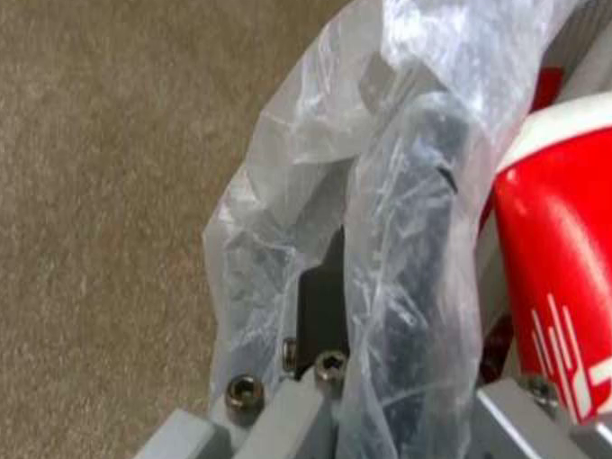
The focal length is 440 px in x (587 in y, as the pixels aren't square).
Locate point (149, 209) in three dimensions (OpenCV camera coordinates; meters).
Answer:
(-0.138, -0.013, 0.393)

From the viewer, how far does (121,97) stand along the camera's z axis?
0.418 metres

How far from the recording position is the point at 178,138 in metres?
0.430

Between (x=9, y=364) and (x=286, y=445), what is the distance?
0.318m

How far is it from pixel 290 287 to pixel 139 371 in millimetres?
249

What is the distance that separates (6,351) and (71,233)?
81 millimetres

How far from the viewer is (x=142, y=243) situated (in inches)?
14.98

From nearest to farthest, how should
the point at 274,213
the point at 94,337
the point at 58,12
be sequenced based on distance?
the point at 274,213 < the point at 94,337 < the point at 58,12

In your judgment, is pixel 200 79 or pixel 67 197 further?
pixel 200 79

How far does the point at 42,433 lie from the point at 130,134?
202 mm

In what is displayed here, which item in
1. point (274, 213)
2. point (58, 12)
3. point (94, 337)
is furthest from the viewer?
point (58, 12)

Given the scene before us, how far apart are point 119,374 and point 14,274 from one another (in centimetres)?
9.5

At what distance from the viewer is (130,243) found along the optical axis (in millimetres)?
376

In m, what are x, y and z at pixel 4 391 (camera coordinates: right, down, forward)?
(-0.210, 0.085, 0.306)

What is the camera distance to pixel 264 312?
0.146 m

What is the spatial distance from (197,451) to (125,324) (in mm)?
308

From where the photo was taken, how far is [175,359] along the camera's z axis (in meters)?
0.360

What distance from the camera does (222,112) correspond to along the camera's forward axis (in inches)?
18.16

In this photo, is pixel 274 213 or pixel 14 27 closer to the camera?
pixel 274 213

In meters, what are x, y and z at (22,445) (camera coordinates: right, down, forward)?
(-0.196, 0.112, 0.300)

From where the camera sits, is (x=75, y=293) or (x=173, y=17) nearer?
(x=75, y=293)

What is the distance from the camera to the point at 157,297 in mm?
371

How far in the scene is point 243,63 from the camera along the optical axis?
0.495 meters
